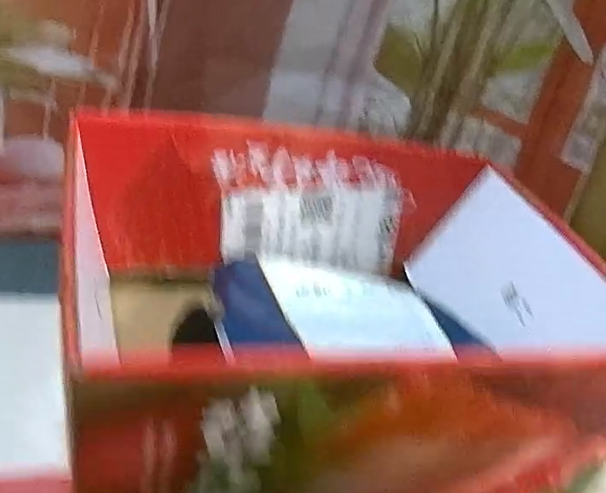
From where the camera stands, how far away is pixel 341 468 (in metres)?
0.245

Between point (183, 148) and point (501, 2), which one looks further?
point (501, 2)

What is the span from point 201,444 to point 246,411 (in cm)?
2.1

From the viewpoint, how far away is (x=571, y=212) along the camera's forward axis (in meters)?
0.742

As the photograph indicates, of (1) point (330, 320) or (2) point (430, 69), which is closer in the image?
(1) point (330, 320)

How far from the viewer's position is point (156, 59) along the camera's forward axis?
53.9cm

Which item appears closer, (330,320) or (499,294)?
(330,320)

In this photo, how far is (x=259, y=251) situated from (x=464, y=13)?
1.080 feet

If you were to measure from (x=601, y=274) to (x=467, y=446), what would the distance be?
0.539ft

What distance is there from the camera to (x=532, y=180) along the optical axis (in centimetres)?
70.1

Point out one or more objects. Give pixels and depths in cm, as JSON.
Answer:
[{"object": "blue-and-white flat pack", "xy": [346, 314], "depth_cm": 35.4}, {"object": "red open-topped cardboard box", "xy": [371, 424], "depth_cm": 23.5}]

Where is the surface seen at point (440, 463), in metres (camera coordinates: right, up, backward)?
(0.062, -0.095, -0.265)

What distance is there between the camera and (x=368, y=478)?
0.255 metres

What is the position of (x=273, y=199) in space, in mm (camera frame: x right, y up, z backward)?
(-20, 32, -428)

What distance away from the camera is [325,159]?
0.427m

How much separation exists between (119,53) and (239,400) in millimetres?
414

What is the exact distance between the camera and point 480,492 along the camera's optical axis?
0.955 feet

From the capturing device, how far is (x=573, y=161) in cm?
70.0
